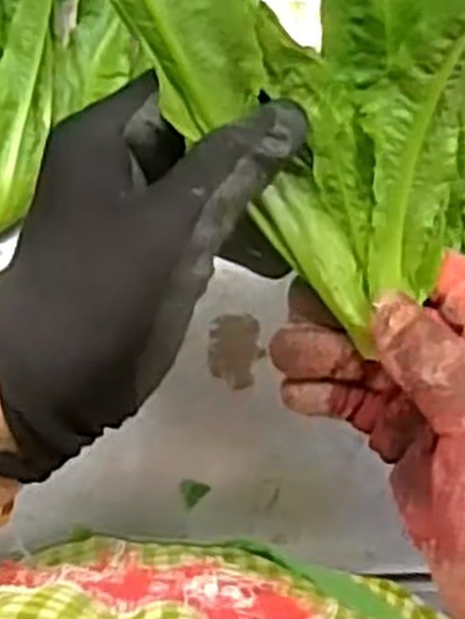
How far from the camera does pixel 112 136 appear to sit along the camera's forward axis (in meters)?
0.296

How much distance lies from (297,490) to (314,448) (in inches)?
0.90

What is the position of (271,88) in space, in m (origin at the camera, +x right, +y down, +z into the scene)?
(0.013, -0.073, 0.311)

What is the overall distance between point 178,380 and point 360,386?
0.143 m

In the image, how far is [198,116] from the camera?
0.306 meters

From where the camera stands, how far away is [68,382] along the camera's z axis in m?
0.279

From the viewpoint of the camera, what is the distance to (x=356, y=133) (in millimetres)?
313

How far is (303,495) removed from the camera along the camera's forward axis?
0.484 metres

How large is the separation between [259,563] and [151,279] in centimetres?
18.7

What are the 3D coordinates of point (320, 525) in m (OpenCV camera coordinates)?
(0.044, 0.108, 0.482)

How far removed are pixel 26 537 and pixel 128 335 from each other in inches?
8.72

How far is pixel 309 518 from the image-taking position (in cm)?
48.3

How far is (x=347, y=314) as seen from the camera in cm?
32.6

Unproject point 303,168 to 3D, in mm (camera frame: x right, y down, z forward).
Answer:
(24, -47, 319)

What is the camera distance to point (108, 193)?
11.30 inches

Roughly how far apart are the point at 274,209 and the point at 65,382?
0.297 feet

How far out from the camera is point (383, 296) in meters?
0.323

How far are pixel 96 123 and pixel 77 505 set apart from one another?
23.5 centimetres
